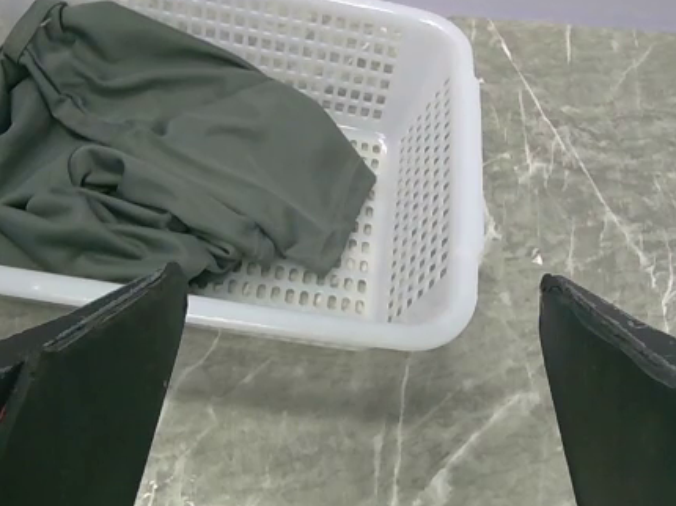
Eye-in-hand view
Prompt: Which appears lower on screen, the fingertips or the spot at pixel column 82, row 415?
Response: The spot at pixel column 82, row 415

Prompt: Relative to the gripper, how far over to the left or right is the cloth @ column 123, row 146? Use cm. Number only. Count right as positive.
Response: -16.3

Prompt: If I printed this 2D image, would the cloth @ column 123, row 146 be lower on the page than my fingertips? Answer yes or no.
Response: No

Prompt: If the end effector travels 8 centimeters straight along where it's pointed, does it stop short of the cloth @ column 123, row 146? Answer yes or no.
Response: Yes

